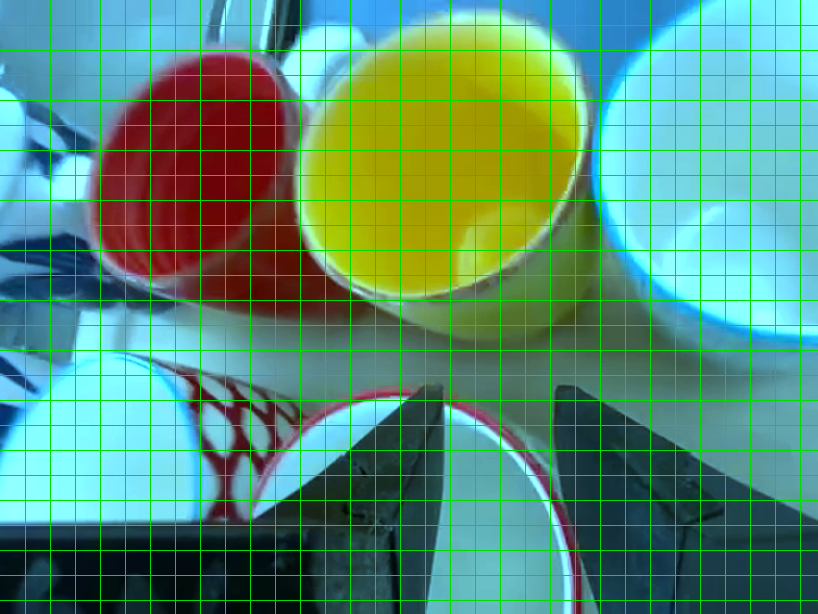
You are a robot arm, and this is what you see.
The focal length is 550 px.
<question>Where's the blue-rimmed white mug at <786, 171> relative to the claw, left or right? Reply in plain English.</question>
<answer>Right, no doubt.</answer>
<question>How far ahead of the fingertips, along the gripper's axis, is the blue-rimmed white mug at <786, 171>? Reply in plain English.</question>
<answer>Close to 3.1 inches.</answer>
